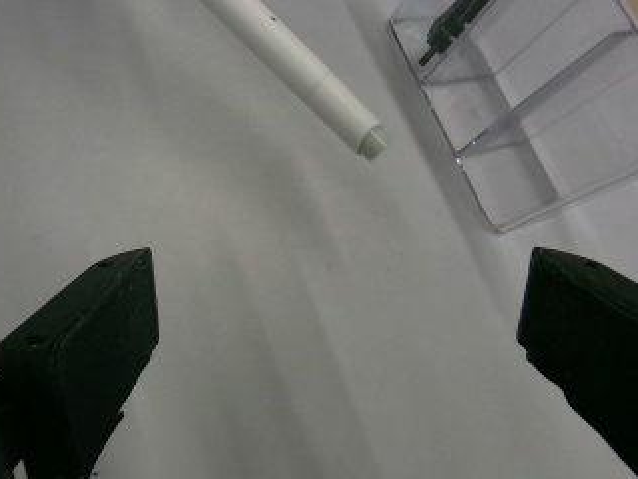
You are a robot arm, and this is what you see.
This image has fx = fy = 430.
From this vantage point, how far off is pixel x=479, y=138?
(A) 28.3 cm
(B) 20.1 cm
(B) 20.1 cm

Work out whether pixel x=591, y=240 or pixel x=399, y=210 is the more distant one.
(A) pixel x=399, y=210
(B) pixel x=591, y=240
(B) pixel x=591, y=240

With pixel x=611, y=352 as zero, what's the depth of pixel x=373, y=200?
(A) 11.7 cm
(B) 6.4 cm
(A) 11.7 cm

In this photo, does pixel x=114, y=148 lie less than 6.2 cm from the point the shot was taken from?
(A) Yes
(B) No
(B) No

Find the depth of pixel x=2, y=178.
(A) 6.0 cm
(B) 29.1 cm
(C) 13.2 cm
(C) 13.2 cm

